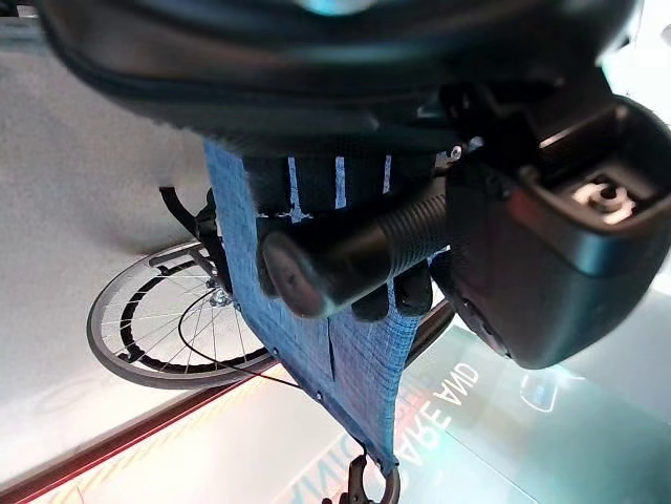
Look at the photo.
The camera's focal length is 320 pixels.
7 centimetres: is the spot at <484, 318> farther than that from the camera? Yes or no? yes
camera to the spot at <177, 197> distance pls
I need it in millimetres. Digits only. 761
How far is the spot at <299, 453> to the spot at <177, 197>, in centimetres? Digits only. 94.3
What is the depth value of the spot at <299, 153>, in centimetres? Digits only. 8.3
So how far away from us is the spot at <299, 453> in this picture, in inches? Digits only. 44.7
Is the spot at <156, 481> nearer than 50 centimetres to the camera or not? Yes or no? no
